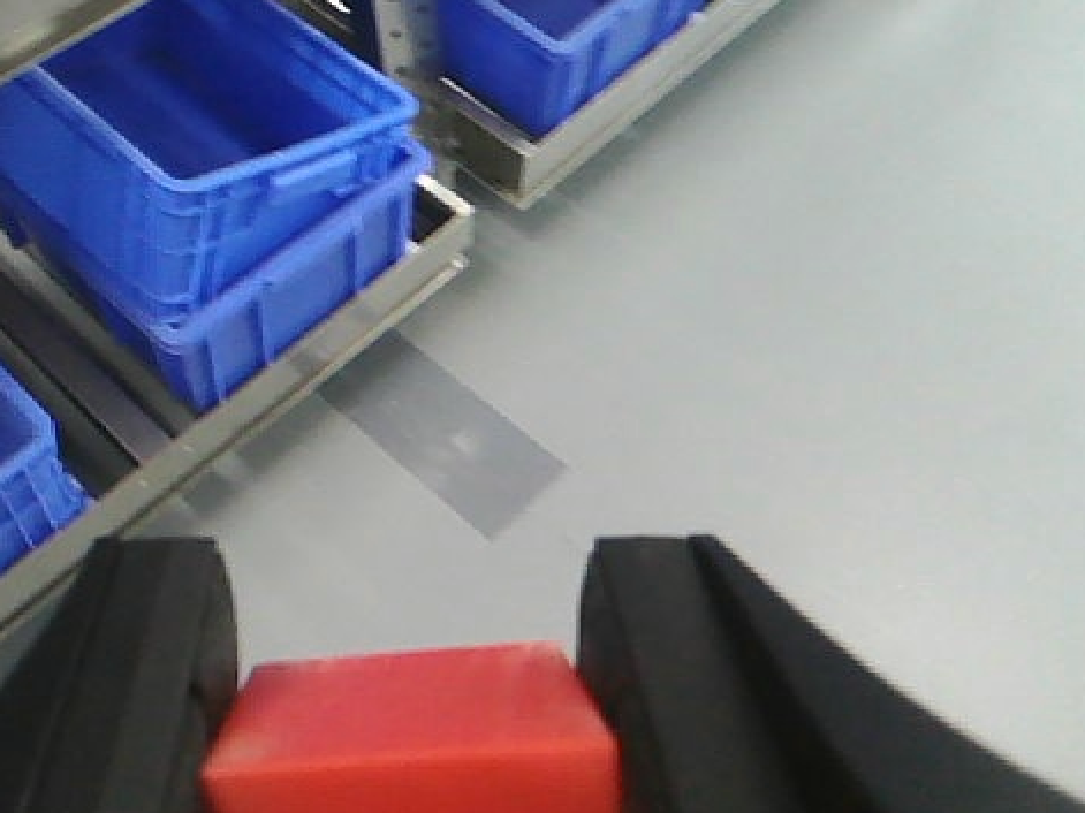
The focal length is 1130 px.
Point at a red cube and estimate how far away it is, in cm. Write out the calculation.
Pixel: (454, 772)
Edges: (206, 771), (618, 771)
Apparent size = 618 - 206 = 412 px
Actual size ≈ 3.4 cm
Depth = focal length · actual size / apparent size = 1130 · 3.4 / 412 = 9.3 cm
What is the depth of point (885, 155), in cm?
144.0
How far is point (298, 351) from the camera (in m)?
1.207
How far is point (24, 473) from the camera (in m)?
1.187
